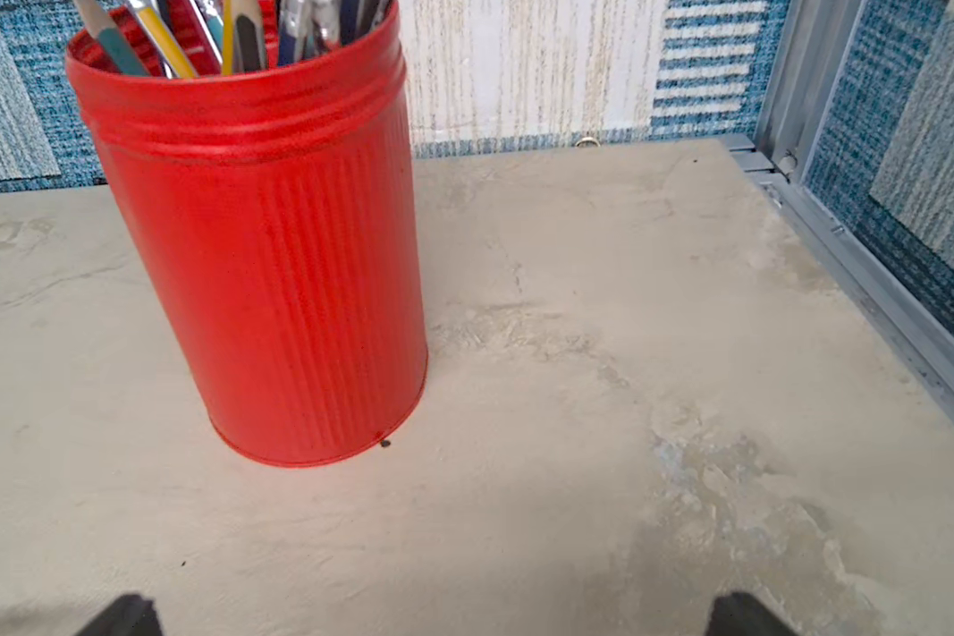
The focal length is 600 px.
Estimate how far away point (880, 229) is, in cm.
37.7
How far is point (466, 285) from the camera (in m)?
0.343
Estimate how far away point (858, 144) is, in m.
0.392
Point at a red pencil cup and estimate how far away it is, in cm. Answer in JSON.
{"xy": [260, 170], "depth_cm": 18.3}
